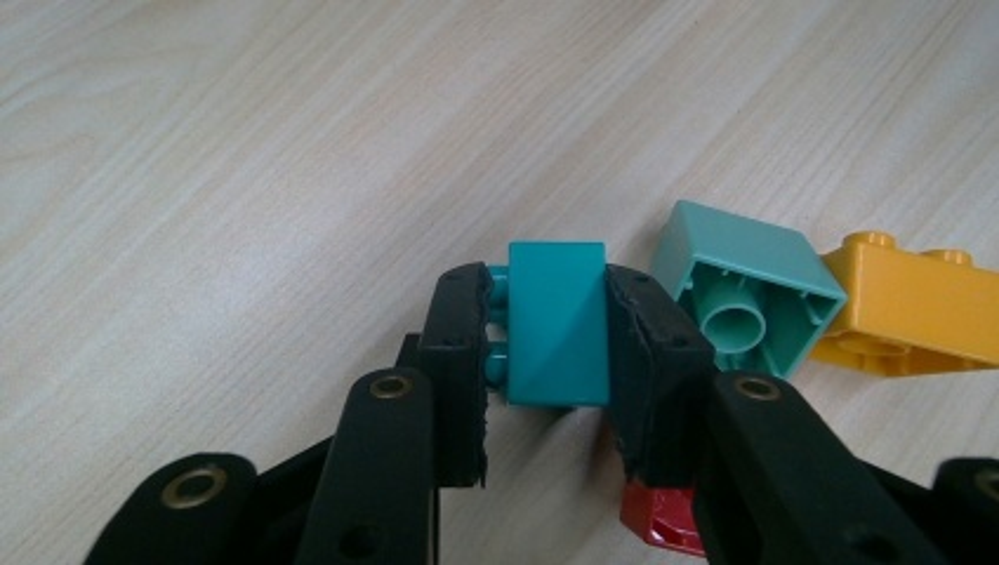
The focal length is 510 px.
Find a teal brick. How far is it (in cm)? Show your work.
Pixel: (557, 321)
Endpoints: (550, 243), (550, 406)
Size in pixels = 406 - 243 = 163 px
Actual size: about 3.1 cm
Distance = focal length * actual size / size in pixels = 510 * 3.1 / 163 = 9.7 cm
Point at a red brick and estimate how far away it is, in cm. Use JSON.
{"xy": [658, 521], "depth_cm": 8.4}
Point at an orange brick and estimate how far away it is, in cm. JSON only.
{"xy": [908, 309], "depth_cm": 9.9}
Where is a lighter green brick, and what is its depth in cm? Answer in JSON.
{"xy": [745, 288], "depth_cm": 11.0}
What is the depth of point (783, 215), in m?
0.137
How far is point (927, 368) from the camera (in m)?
0.111
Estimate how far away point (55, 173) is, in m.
0.137
